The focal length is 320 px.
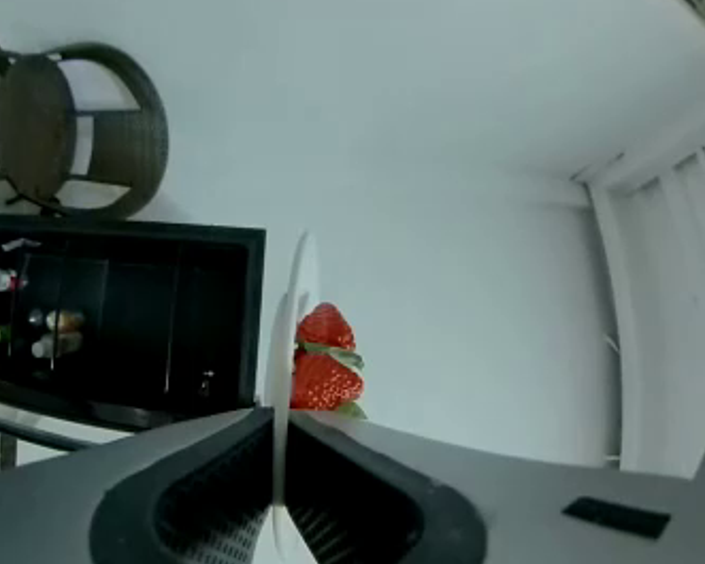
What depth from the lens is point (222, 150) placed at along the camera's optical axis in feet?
4.020

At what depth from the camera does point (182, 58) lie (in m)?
0.758

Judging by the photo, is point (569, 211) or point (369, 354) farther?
point (569, 211)

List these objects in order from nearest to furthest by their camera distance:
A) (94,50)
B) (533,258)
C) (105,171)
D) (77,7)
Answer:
(77,7) < (94,50) < (105,171) < (533,258)

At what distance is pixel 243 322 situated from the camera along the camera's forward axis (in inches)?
22.93

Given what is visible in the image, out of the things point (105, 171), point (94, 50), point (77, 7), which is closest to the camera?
point (77, 7)

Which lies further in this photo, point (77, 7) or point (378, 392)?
point (378, 392)

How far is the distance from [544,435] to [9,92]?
2.236 meters

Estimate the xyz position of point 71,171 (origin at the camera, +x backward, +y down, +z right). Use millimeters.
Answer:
(-774, -370, -928)

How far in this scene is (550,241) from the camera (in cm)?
154.8

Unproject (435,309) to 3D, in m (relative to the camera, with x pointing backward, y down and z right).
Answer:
(-1.327, 0.112, 0.336)

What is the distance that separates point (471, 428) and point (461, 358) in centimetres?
29.3

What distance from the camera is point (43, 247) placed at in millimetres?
587

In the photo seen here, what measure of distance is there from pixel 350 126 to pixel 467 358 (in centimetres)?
103.7

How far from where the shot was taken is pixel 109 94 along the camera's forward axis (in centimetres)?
76.6

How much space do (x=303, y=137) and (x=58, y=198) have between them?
0.951 meters

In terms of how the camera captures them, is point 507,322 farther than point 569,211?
No

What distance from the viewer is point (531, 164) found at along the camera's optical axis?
4.856 ft

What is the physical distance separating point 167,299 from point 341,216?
756 millimetres

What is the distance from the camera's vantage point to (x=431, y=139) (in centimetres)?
128.0

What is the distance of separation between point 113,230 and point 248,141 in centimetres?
84.1

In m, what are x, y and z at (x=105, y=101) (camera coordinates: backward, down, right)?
(-0.781, -0.624, -0.815)

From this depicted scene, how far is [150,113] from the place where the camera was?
0.857 m
